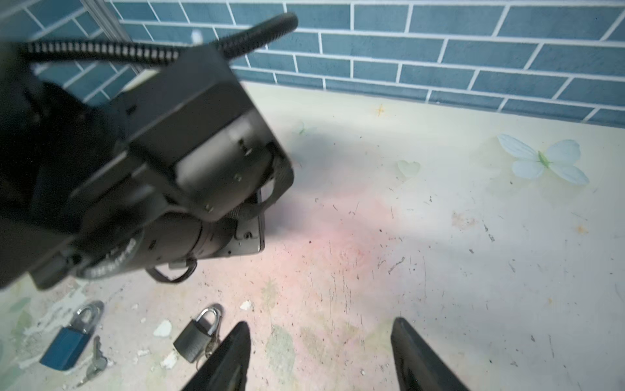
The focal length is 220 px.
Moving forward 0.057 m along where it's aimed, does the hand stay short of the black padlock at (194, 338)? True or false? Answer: true
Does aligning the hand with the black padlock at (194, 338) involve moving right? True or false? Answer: false
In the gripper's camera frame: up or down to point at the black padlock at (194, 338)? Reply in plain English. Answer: For pointing at the black padlock at (194, 338), the required shift in the wrist image is down.
